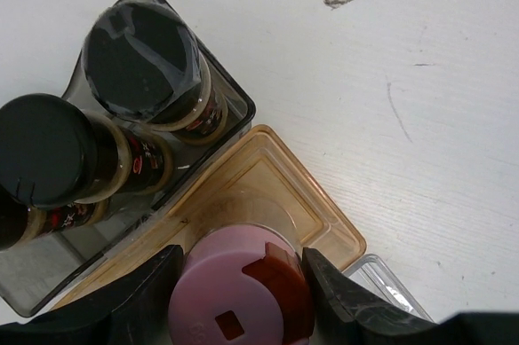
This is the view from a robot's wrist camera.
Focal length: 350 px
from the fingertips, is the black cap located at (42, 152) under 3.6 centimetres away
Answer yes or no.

no

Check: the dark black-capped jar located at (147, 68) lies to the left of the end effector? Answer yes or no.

yes

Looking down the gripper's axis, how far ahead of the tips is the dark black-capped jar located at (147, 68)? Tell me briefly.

The dark black-capped jar located at (147, 68): 3.1 centimetres.

